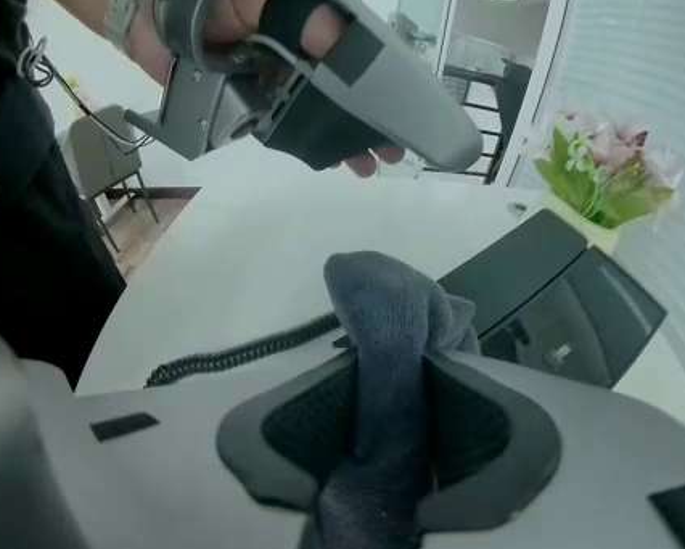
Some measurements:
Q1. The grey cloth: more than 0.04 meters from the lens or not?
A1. Yes.

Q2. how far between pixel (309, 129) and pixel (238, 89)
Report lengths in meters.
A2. 0.044

